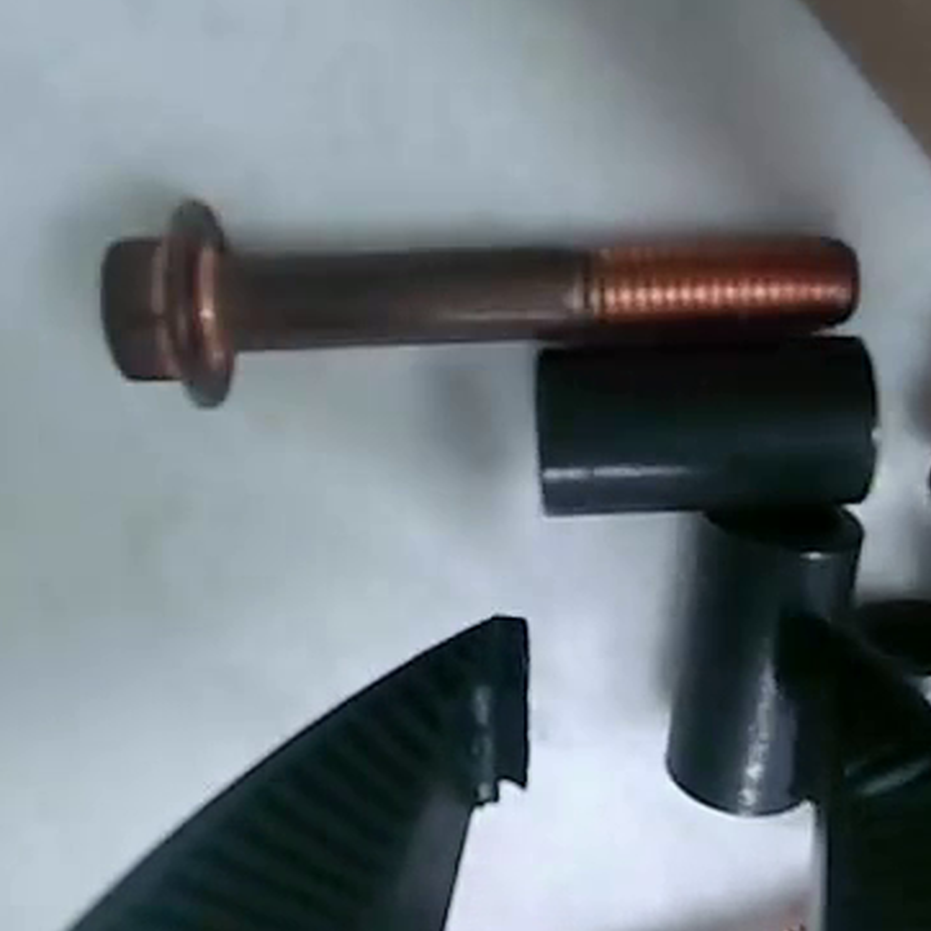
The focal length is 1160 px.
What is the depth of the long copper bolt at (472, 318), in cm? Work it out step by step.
Actual span ≈ 6.6 cm
Edges: (102, 299), (798, 336)
Span in pixels = √((798 - 102)² + (336 - 299)²) = 697 px
Distance from the camera = focal length · actual span / span in pixels = 1160 · 6.6 / 697 = 11.0 cm
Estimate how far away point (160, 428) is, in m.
0.125
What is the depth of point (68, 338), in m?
0.121
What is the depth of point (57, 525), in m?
0.130
